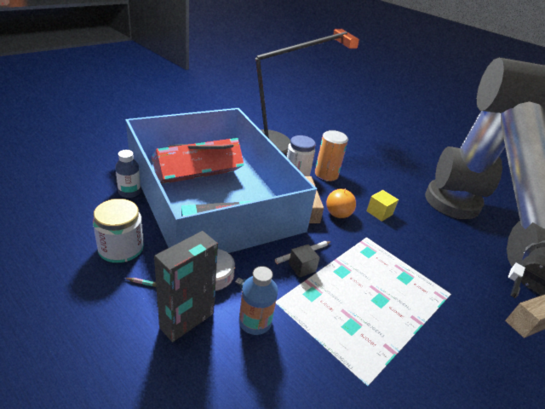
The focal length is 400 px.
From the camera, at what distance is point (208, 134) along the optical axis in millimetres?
1109

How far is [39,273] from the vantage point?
732 mm

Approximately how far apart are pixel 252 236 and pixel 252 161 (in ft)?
1.02

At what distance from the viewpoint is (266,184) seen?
1039 mm

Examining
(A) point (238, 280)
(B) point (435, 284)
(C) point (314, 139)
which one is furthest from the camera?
(C) point (314, 139)

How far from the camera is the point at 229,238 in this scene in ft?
2.65

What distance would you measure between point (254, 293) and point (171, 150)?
44.5 cm

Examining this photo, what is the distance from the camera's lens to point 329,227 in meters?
0.94

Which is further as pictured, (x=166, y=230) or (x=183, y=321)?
(x=166, y=230)

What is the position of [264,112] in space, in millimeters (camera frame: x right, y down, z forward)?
(-23, -256, 1132)

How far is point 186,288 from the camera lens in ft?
1.99

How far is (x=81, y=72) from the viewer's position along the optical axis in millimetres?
1472

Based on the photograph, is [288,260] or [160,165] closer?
[288,260]

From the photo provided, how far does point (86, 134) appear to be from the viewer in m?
1.13

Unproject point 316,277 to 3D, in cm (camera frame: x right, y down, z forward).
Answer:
(8.8, 14.6, 80.8)

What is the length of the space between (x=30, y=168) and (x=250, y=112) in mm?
687

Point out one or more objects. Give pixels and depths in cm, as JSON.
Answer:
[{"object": "bottle", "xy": [258, 302], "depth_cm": 63.6}, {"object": "can", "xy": [330, 155], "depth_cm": 104.5}]

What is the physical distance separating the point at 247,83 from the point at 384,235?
91.5 centimetres
